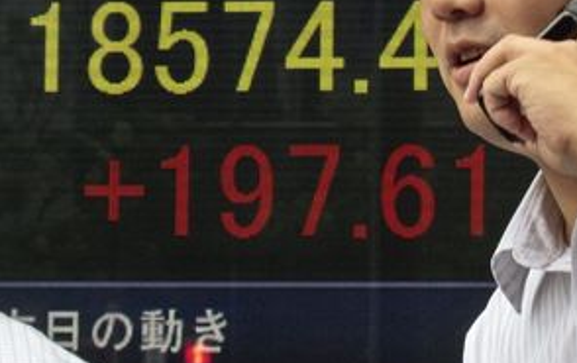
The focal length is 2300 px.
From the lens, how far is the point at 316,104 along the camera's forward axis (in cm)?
522

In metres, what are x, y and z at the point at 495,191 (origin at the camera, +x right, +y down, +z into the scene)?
(0.46, 0.02, 5.17)

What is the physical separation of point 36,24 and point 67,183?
0.38m

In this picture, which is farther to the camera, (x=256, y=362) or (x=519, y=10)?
(x=256, y=362)

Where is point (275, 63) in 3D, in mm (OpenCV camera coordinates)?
(-29, -268, 5224)

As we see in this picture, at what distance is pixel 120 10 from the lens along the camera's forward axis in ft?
17.3

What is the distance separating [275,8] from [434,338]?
0.83m

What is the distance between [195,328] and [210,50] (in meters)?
0.64

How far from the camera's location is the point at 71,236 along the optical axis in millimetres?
5236

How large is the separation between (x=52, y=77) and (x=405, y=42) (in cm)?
82

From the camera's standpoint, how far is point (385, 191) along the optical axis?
5197 mm

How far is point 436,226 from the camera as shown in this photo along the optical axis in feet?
17.0

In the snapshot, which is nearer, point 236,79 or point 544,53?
point 544,53

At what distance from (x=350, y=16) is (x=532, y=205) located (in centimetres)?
228

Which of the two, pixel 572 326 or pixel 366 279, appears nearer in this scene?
pixel 572 326

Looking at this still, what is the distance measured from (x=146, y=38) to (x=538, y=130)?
2744 millimetres

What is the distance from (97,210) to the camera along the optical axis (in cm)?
523

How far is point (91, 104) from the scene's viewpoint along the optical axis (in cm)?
526

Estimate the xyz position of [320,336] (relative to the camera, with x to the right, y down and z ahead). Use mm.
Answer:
(73, 350, 5190)

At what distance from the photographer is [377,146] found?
17.0ft

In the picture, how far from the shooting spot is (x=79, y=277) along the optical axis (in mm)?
5230
